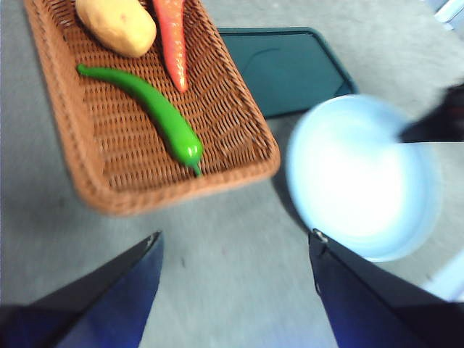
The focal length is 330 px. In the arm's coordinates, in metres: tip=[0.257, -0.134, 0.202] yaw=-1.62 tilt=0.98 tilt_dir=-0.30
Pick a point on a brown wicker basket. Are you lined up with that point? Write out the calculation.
Brown wicker basket: at (72, 155)
Where the gripper would land if lowered straight down: (162, 320)
Error right in the picture ≈ -0.091 m
Error up in the picture ≈ 0.103 m
Picture right, in the arm's axes = (cos(yaw), sin(yaw)) = (cos(-1.62), sin(-1.62)) = (-0.049, -0.999)
Picture up, in the arm's axes = (-sin(yaw), cos(yaw)) = (0.999, -0.049)
Move = error right · picture right + error up · picture up = -0.091 · (-0.049, -0.999) + 0.103 · (0.999, -0.049) = (0.107, 0.086) m
New position = tip + move = (0.257, -0.134) + (0.107, 0.086) = (0.364, -0.048) m
Length of the move = √(0.107² + 0.086²) = 0.137 m
Lined up (within 0.02 m)? 0.137 ≥ 0.02, so no
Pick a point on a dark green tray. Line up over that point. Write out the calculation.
Dark green tray: at (291, 68)
Where the gripper would land if lowered straight down: (162, 320)
Error right in the picture ≈ 0.150 m
Error up in the picture ≈ 0.362 m
Picture right, in the arm's axes = (cos(yaw), sin(yaw)) = (cos(-1.62), sin(-1.62)) = (-0.049, -0.999)
Picture up, in the arm's axes = (-sin(yaw), cos(yaw)) = (0.999, -0.049)
Move = error right · picture right + error up · picture up = 0.150 · (-0.049, -0.999) + 0.362 · (0.999, -0.049) = (0.354, -0.168) m
New position = tip + move = (0.257, -0.134) + (0.354, -0.168) = (0.611, -0.302) m
Length of the move = √(0.354² + (-0.168)²) = 0.392 m
Lined up to begin with (within 0.02 m)? 0.392 ≥ 0.02, so no
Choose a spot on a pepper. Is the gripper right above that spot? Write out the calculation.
Pepper: at (154, 108)
Where the gripper would land if lowered straight down: (162, 320)
Error right in the picture ≈ -0.038 m
Error up in the picture ≈ 0.189 m
Picture right, in the arm's axes = (cos(yaw), sin(yaw)) = (cos(-1.62), sin(-1.62)) = (-0.049, -0.999)
Picture up, in the arm's axes = (-sin(yaw), cos(yaw)) = (0.999, -0.049)
Move = error right · picture right + error up · picture up = -0.038 · (-0.049, -0.999) + 0.189 · (0.999, -0.049) = (0.191, 0.029) m
New position = tip + move = (0.257, -0.134) + (0.191, 0.029) = (0.448, -0.105) m
Length of the move = √(0.191² + 0.029²) = 0.193 m
Lined up (within 0.02 m)? 0.193 ≥ 0.02, so no
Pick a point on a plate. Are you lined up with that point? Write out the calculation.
Plate: at (362, 177)
Where the gripper would land if lowered straight down: (162, 320)
Error right in the picture ≈ 0.246 m
Error up in the picture ≈ 0.189 m
Picture right, in the arm's axes = (cos(yaw), sin(yaw)) = (cos(-1.62), sin(-1.62)) = (-0.049, -0.999)
Picture up, in the arm's axes = (-sin(yaw), cos(yaw)) = (0.999, -0.049)
Move = error right · picture right + error up · picture up = 0.246 · (-0.049, -0.999) + 0.189 · (0.999, -0.049) = (0.177, -0.255) m
New position = tip + move = (0.257, -0.134) + (0.177, -0.255) = (0.434, -0.389) m
Length of the move = √(0.177² + (-0.255)²) = 0.310 m
Lined up (within 0.02 m)? 0.310 ≥ 0.02, so no
